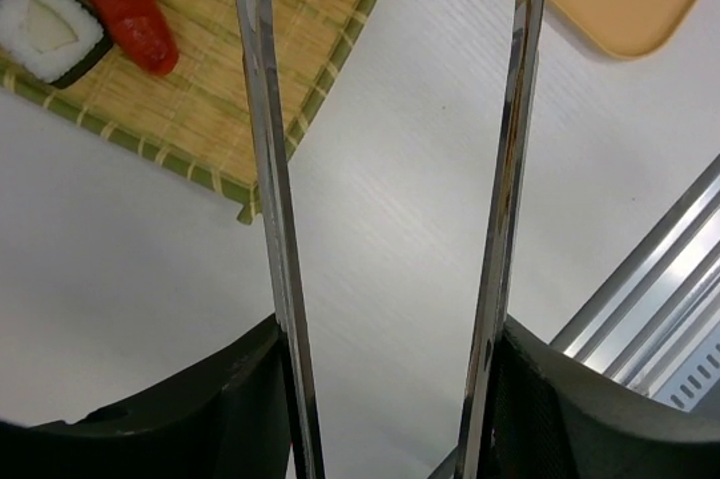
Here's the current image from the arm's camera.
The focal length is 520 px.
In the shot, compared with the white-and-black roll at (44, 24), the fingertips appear lower.
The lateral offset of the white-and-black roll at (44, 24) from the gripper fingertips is 16 cm to the left.
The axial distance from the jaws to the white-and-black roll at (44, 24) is 15 cm.
